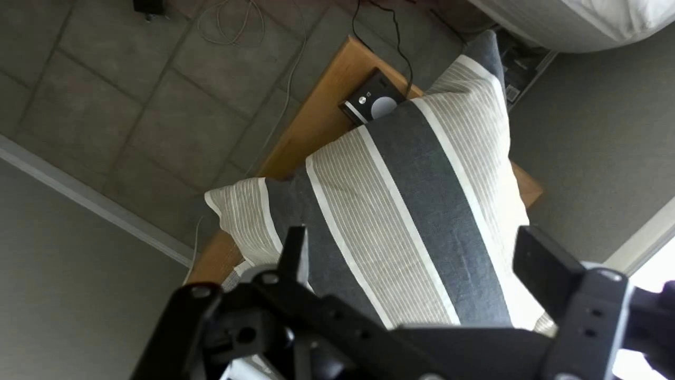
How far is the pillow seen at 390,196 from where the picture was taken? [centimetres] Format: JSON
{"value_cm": 46.5}
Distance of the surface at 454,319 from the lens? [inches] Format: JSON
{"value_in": 20.2}
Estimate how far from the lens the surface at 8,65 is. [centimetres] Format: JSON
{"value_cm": 119.4}
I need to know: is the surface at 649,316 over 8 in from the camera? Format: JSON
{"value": false}
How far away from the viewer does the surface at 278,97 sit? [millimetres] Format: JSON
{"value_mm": 1240}
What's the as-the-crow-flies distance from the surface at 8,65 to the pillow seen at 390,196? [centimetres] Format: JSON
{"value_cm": 136.3}
